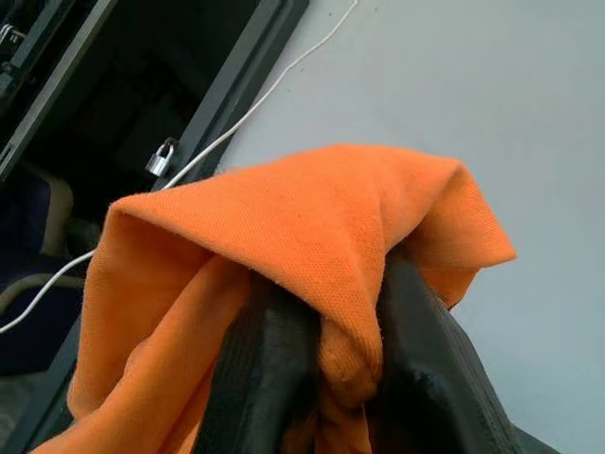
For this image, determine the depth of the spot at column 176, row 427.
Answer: ~8.4 cm
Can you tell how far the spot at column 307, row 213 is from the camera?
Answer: ~6.5 cm
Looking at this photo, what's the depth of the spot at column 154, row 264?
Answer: ~8.8 cm
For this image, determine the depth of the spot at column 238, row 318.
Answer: ~6.2 cm
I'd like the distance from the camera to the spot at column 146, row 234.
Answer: ~8.1 cm
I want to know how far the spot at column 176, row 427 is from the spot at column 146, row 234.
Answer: ~4.3 cm
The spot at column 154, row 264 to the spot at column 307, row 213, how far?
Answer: ~4.3 cm
